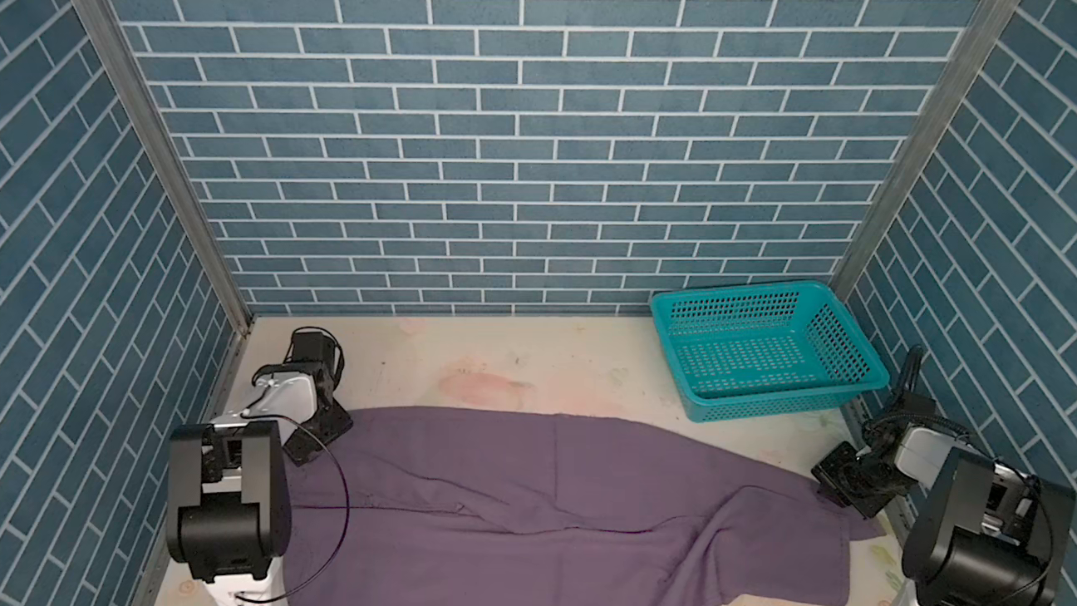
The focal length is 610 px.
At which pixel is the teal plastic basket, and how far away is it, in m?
(729, 351), 1.188 m
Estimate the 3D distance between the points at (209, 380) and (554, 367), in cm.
64.9
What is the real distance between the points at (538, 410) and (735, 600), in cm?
43.6
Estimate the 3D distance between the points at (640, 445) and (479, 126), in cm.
58.4
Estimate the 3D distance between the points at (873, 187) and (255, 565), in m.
1.11
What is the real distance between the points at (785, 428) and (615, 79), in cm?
65.0
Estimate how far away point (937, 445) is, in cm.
63.9
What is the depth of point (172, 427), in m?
1.03
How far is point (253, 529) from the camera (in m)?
0.54
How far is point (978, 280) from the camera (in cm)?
86.4
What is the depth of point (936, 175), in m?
0.96
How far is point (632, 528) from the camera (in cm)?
93.2
